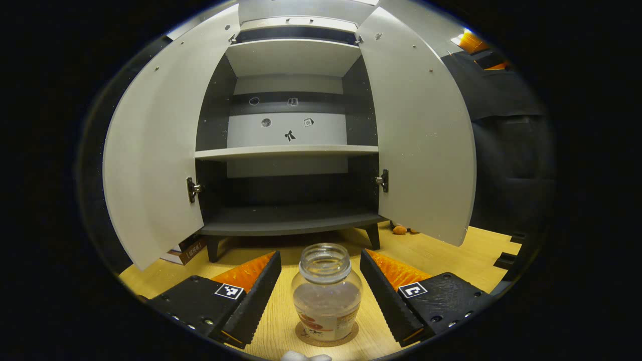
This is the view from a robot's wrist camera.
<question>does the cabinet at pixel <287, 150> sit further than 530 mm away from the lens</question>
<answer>no</answer>
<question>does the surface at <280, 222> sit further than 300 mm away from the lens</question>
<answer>yes</answer>
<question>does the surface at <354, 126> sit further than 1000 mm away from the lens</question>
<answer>no</answer>
